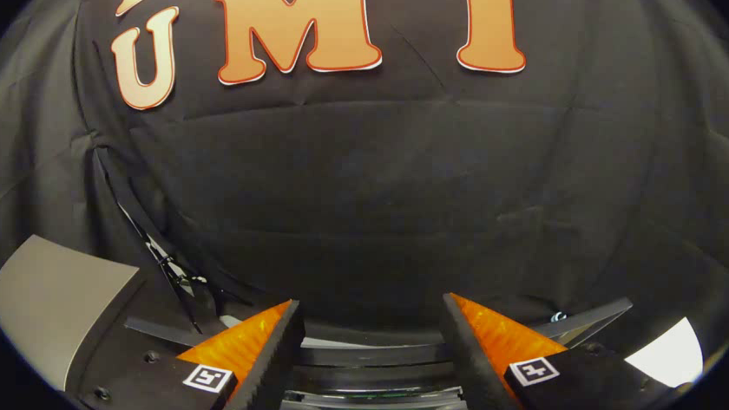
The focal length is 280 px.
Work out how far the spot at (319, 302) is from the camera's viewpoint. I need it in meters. 1.036 m
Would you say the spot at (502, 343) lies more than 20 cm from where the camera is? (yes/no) no
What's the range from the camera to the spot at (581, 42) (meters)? 0.435 m
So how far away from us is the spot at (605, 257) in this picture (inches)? 27.5 in
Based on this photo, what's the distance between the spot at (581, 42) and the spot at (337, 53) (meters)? 0.625 m
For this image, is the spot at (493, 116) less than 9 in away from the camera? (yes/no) no
